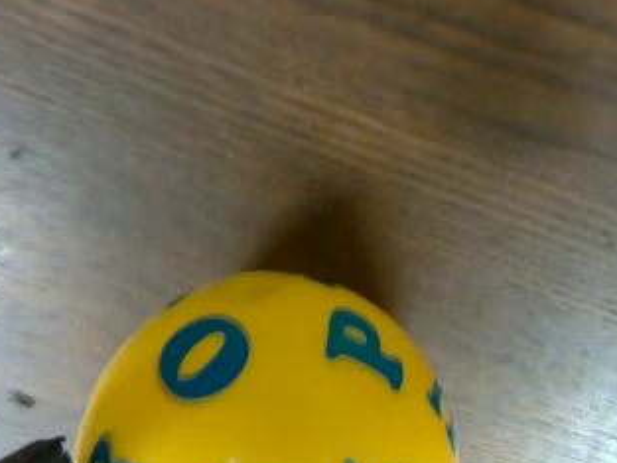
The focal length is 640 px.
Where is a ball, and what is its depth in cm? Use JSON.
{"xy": [267, 442], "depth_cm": 8.6}
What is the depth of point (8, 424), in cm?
16.1
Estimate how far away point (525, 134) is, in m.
0.121
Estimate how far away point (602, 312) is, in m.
0.137
